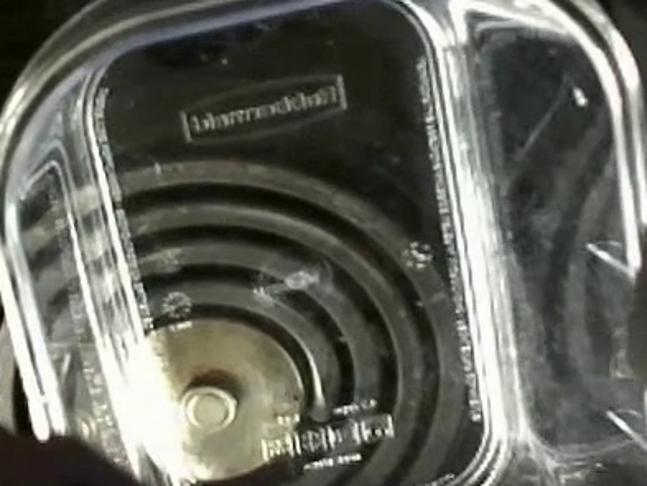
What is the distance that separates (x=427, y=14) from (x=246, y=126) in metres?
0.053

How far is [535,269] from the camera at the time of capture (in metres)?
0.339

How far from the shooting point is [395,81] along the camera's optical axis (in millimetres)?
317

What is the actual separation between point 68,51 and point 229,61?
0.062m

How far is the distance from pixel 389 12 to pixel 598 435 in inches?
5.29

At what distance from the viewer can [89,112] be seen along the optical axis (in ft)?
1.006

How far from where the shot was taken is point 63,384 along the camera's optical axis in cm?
33.7

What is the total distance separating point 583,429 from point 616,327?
0.032 metres

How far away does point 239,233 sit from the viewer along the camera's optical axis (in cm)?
32.7

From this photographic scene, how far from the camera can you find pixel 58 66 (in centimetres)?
24.7

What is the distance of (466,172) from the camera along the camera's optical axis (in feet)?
1.077

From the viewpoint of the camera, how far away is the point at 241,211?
0.324m

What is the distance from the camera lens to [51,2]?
0.300 meters

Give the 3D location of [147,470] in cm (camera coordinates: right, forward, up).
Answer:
(-5.1, 35.0, -6.5)

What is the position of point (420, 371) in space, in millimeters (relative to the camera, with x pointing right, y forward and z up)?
(25, 349, -35)

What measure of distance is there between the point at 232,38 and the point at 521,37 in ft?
0.232

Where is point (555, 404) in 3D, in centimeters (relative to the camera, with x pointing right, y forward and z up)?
(6.1, 35.5, -4.4)
